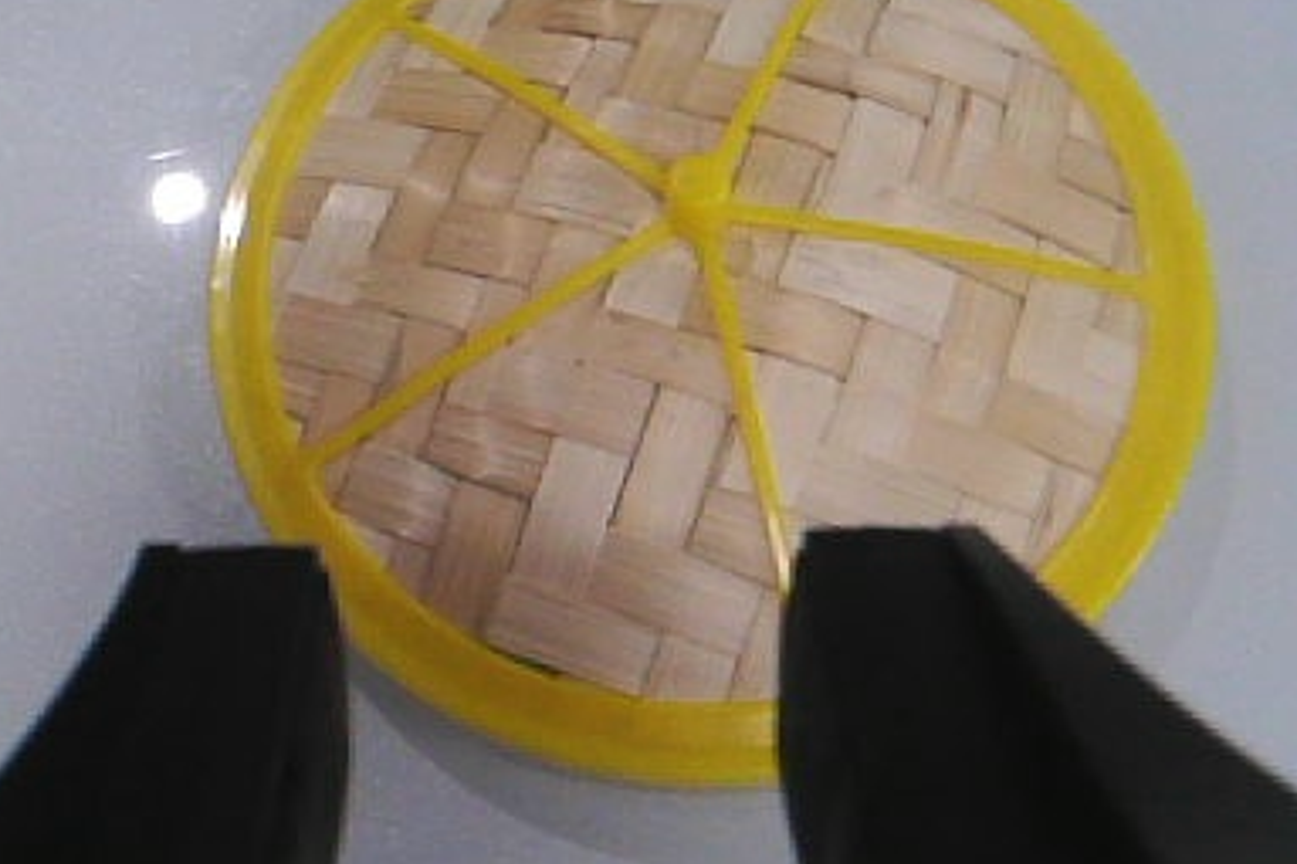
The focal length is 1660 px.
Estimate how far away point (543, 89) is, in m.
0.38
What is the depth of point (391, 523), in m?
0.34
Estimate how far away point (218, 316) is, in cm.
37.6
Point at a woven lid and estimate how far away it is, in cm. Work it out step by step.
Pixel: (702, 215)
Endpoints: (270, 526), (1133, 86)
Size in pixels = sqrt((1133 - 270)^2 + (526 - 86)^2) = 969 px
Physical size: about 21.9 cm
Distance = focal length * physical size / size in pixels = 1660 * 21.9 / 969 = 37.5 cm
